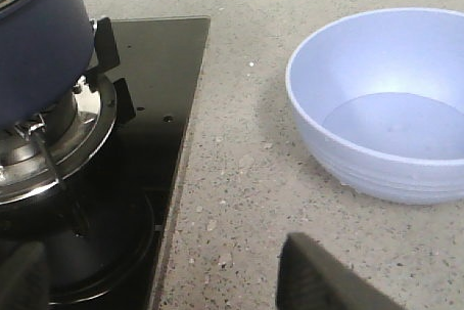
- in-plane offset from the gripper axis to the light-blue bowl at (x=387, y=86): right: 17.3 centimeters; down: 2.7 centimeters
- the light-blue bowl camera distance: 38.4 centimeters
